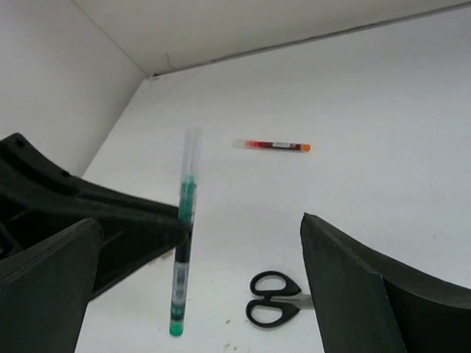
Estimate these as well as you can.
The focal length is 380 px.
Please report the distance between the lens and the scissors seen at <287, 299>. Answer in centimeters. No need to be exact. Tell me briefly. The scissors seen at <287, 299> lies at roughly 42 cm from the camera.
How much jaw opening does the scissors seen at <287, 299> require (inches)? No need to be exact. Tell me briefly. The physical width of the scissors seen at <287, 299> comes out to 3 in.
